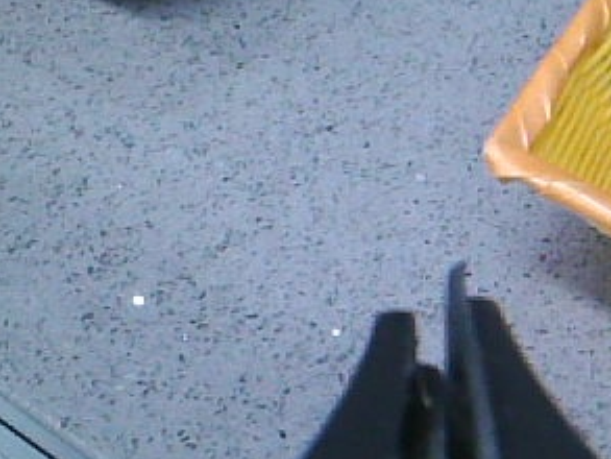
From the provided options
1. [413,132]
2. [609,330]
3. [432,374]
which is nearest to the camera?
[432,374]

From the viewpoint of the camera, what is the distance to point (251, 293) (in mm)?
380

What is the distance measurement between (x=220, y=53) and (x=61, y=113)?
0.070 metres

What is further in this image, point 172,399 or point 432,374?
point 172,399

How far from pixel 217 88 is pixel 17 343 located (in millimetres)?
128

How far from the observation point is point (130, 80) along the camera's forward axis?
0.444 m

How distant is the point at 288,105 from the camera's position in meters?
0.426

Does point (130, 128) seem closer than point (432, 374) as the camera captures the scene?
No

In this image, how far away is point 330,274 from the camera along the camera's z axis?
380 mm

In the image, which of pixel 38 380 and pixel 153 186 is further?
pixel 153 186

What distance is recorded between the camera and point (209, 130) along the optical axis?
1.391ft

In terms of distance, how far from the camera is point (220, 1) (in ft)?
1.526

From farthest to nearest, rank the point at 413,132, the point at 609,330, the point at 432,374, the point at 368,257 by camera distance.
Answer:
the point at 413,132 → the point at 368,257 → the point at 609,330 → the point at 432,374

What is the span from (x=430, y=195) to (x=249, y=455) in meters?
0.117

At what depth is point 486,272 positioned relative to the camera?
372mm

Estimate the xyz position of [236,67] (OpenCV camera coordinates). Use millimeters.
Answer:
(-30, -69, 441)

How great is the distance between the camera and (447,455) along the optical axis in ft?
0.332

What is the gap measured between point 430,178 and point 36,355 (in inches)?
6.08

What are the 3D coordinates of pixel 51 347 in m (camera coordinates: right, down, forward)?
(-0.087, 0.040, 0.378)

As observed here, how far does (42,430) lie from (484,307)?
0.916 feet

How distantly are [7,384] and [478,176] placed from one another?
0.183 meters

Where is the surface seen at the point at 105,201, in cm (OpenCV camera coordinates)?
(-7.7, -1.2, 41.0)

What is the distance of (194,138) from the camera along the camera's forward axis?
0.422 meters
